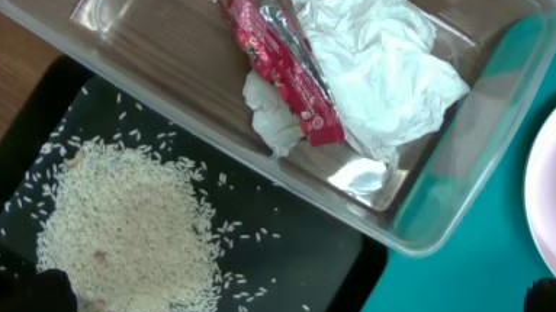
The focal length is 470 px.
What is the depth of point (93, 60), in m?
0.276
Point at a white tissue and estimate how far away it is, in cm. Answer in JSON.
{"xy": [395, 86], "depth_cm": 34.8}
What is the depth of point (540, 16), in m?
0.299
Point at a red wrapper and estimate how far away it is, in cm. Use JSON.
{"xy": [257, 7], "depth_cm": 32.3}
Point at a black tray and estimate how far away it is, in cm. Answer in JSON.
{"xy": [324, 261], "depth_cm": 36.2}
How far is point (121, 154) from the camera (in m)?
0.357
